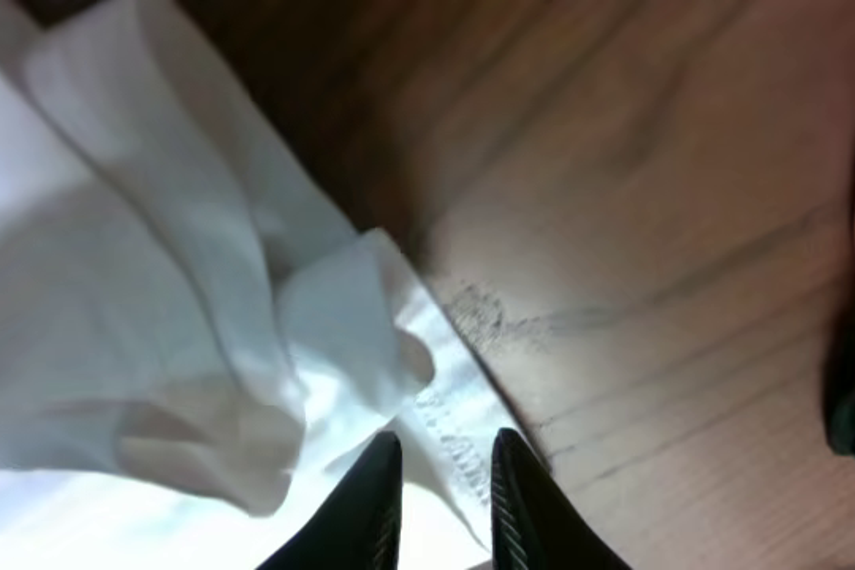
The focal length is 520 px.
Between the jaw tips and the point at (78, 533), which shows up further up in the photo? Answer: the jaw tips
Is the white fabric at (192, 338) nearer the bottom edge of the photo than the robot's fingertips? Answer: no
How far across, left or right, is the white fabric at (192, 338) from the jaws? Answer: 5.1 cm to the left
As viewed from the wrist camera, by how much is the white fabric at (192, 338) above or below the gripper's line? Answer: 1.8 cm up
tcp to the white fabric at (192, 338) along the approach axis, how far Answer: approx. 1.7 cm
